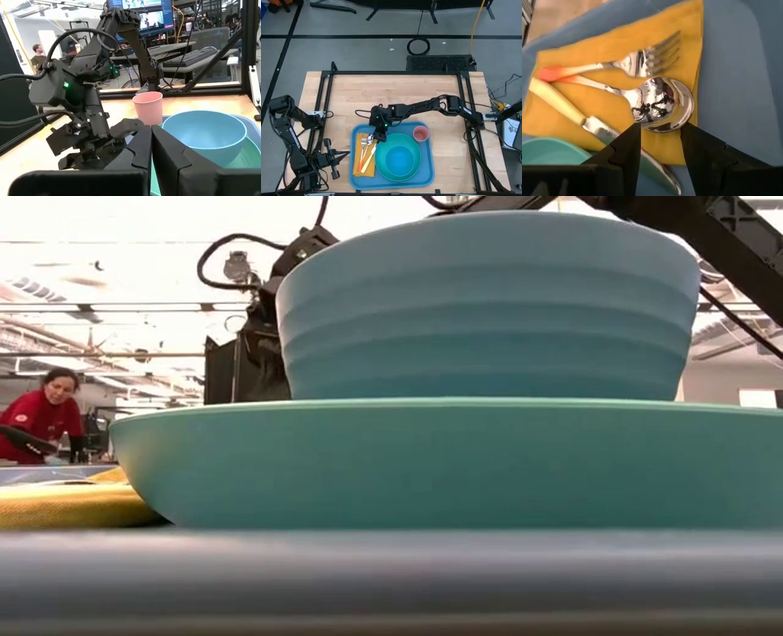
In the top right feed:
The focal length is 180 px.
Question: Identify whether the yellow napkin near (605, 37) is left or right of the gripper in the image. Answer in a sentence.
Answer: In the photo, the yellow napkin near (605, 37) is found to the left of the gripper.

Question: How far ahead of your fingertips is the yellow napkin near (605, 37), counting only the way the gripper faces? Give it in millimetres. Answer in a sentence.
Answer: For the fingertips to be even with the yellow napkin near (605, 37), the arm must advance 98 millimetres.

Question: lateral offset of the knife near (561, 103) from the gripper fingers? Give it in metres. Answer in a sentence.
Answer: I need to move sideways to line up with the knife near (561, 103), and the move is 0.097 metres to the left.

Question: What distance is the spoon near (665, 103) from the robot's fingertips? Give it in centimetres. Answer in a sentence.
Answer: The straight-line distance between the gripper tips and the spoon near (665, 103) is 2.1 centimetres.

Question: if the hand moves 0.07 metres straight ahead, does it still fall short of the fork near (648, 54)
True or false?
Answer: false

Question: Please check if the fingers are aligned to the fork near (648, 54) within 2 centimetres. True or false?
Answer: false

